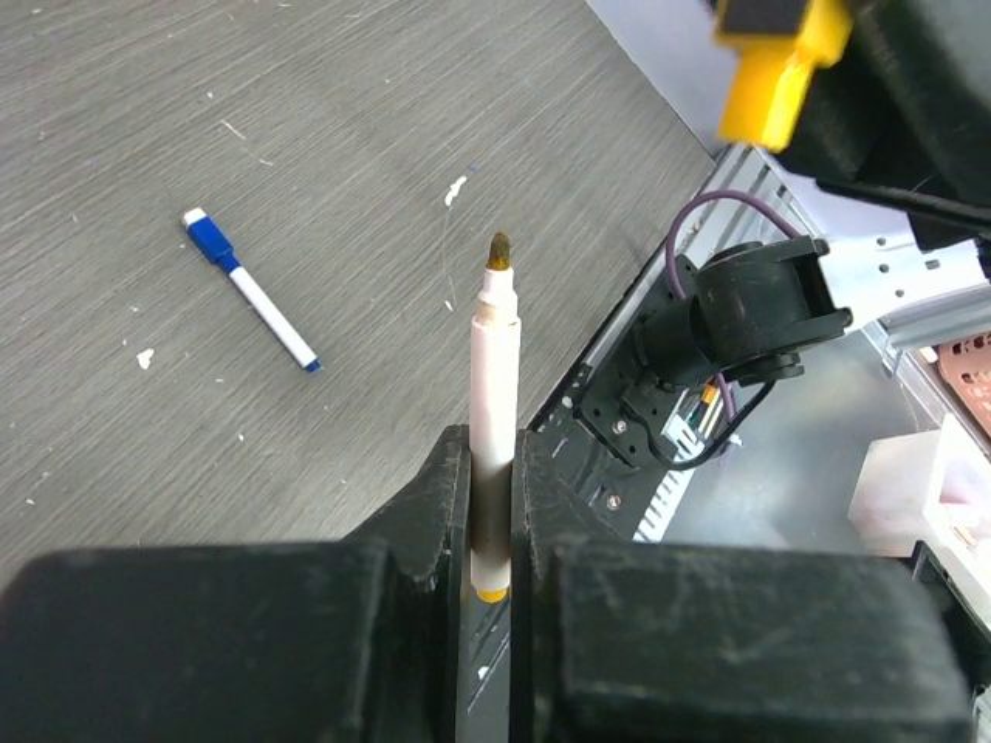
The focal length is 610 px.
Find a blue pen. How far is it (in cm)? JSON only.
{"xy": [205, 232], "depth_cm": 33.3}
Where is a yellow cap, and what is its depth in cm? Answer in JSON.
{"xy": [779, 62], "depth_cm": 7.3}
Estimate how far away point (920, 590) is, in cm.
3.5
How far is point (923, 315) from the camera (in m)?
0.68
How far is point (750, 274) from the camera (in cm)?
37.1
